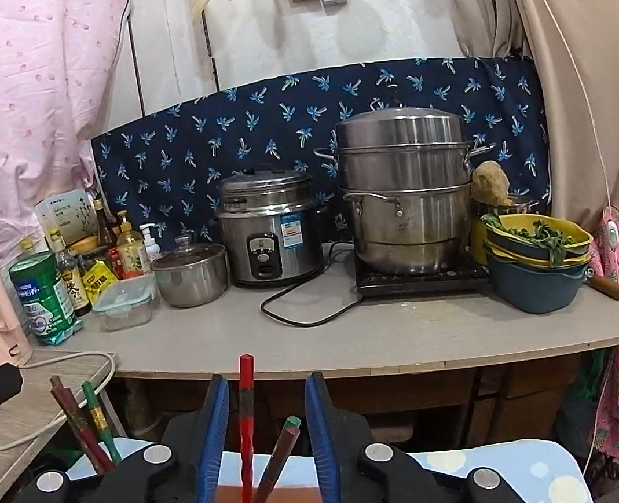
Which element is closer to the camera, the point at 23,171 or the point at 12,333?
the point at 12,333

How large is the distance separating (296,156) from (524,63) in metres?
0.78

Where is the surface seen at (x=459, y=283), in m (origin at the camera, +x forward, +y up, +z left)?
(0.688, -0.057, -0.308)

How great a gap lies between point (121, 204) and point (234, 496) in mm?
1136

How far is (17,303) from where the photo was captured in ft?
2.05

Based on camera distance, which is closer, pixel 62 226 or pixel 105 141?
pixel 62 226

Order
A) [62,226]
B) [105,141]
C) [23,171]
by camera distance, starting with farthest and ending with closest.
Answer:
1. [105,141]
2. [62,226]
3. [23,171]

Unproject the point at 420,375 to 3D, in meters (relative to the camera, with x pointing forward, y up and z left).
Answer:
(0.624, -0.225, -0.214)

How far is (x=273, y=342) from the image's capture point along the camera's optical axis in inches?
24.07

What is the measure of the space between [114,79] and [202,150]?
506mm

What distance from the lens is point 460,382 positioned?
635 mm

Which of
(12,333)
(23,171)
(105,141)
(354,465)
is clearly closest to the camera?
(354,465)

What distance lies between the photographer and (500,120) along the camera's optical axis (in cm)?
87.1

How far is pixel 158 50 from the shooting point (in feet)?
3.41

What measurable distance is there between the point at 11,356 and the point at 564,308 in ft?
3.68

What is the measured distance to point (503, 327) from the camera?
0.56 metres

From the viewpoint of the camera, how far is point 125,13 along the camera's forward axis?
0.98m

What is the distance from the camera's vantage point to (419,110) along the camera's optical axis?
24.78 inches

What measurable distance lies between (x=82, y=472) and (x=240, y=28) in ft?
4.09

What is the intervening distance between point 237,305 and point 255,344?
0.18 meters

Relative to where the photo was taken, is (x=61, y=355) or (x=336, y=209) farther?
(x=336, y=209)

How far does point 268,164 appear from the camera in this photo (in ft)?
3.38

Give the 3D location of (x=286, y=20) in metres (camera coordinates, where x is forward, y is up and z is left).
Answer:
(0.993, 0.757, 0.048)
